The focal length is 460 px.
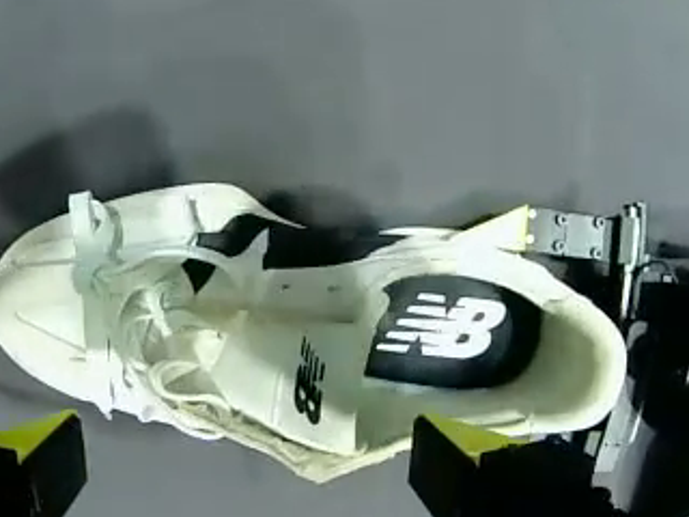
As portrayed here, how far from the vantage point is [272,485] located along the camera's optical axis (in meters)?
0.252

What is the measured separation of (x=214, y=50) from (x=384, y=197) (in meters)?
0.120

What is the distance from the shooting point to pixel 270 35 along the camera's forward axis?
22.2cm

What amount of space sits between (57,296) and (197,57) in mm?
143

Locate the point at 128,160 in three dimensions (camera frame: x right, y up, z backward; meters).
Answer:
(-0.115, 0.053, -0.222)

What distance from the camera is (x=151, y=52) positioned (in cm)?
21.5

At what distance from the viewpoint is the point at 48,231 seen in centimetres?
17.8

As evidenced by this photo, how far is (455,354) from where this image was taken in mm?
207

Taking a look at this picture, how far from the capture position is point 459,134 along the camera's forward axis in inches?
9.38

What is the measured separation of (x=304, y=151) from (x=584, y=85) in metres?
0.182

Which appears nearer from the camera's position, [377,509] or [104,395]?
[104,395]

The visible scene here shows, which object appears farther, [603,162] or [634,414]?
[603,162]

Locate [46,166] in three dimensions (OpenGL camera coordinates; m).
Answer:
(-0.168, 0.053, -0.216)

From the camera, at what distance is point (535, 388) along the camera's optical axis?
0.182m

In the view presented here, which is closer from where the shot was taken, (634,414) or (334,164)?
(634,414)

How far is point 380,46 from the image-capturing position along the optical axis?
228mm

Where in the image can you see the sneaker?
[306, 367]

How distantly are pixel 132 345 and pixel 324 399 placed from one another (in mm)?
81
